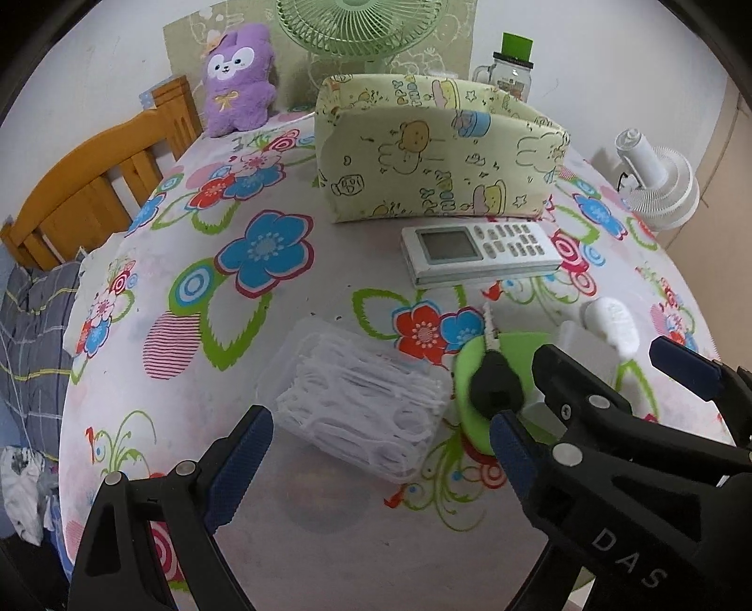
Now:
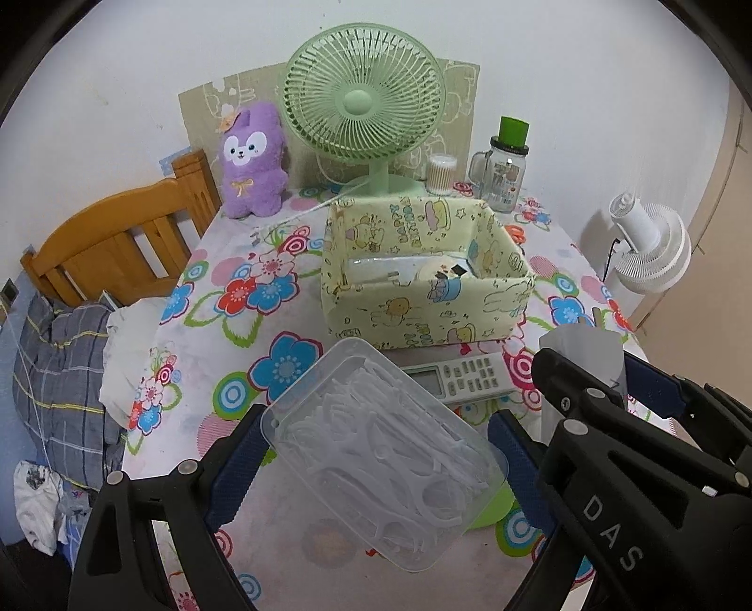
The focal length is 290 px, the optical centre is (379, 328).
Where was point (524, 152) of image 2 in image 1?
[529, 65]
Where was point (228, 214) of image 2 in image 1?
[210, 133]
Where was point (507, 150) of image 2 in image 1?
[512, 61]
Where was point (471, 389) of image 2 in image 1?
[513, 253]
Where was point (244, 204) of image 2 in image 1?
[227, 118]
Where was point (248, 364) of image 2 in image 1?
[217, 249]
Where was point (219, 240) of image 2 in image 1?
[198, 156]
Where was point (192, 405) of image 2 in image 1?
[145, 308]
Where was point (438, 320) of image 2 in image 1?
[464, 169]
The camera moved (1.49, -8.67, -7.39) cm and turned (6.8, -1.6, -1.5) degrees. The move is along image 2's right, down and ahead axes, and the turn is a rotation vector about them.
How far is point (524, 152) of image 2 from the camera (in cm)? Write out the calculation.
Match in image 1: (529, 65)
Lens distortion: too large to triangulate
Depth by eye ~ 39.5 cm
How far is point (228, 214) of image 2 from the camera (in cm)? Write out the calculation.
Match in image 1: (210, 133)
Lens distortion: too large to triangulate
Depth by eye ~ 48.7 cm
